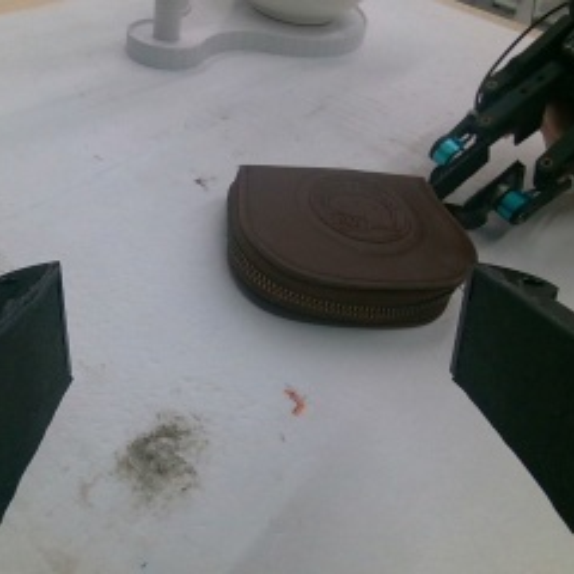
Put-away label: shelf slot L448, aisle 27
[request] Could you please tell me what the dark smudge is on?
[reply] The dark smudge is on the white surface.
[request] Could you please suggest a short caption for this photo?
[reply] Zipped case between gripper jaws
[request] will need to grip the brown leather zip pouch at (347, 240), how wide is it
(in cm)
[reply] Probably around 10.9 centimeters.
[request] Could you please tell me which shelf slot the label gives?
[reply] L448
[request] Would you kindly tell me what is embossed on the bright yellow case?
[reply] The case is brown, with a round emblem.
